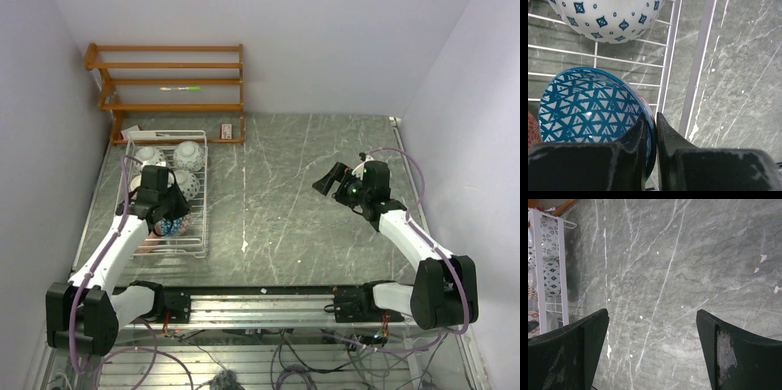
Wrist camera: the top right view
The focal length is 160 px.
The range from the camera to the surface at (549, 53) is 185 millimetres.
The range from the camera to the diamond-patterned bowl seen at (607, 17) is 128 millimetres.
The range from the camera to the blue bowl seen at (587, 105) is 175 millimetres.
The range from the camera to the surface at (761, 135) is 442 millimetres.
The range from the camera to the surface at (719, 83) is 318 millimetres.
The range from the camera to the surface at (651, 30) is 230 millimetres.
